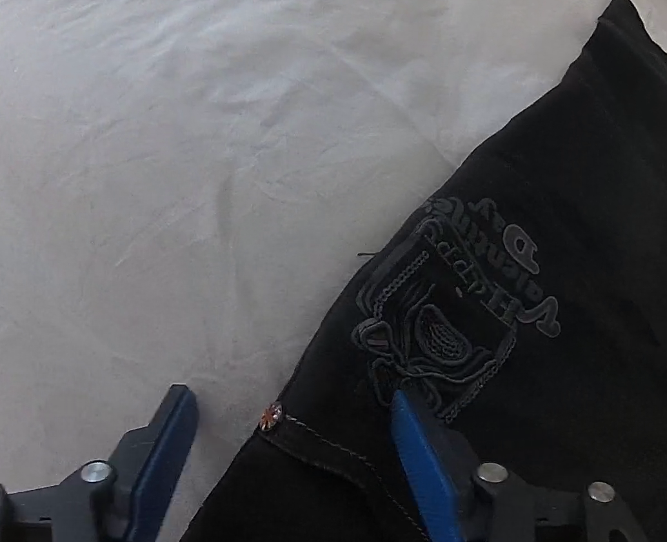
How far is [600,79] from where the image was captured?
0.240 meters

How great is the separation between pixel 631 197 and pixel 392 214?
0.174 m

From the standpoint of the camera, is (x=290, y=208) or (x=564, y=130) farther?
(x=564, y=130)

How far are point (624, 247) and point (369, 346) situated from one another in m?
0.169

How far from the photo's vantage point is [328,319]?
0.130 meters

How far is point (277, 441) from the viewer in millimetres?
112

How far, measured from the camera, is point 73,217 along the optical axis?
0.131 m

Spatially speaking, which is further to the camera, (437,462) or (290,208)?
(290,208)

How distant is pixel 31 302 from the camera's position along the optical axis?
11.8 centimetres

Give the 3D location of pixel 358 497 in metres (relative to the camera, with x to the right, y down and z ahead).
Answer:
(0.009, 0.070, 0.111)

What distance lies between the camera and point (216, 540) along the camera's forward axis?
10.0cm

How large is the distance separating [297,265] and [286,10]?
0.502 ft

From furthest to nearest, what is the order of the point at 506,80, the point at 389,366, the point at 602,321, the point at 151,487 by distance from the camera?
the point at 506,80 > the point at 602,321 > the point at 389,366 > the point at 151,487

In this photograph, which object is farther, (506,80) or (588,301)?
(506,80)

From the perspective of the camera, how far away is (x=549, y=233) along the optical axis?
16.6 cm

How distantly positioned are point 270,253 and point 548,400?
0.128 metres

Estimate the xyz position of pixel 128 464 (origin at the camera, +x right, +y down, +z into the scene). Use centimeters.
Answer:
(-4.4, 4.2, 7.2)

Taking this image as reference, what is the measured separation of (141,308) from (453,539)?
0.119 m

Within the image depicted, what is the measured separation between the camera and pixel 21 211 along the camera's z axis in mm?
126

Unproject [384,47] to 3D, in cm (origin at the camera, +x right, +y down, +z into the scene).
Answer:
(3.1, -12.5, 19.8)

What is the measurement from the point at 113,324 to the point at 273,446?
70 mm

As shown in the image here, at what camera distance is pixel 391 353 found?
12.8cm

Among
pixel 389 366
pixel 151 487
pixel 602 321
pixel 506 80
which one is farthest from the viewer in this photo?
pixel 506 80
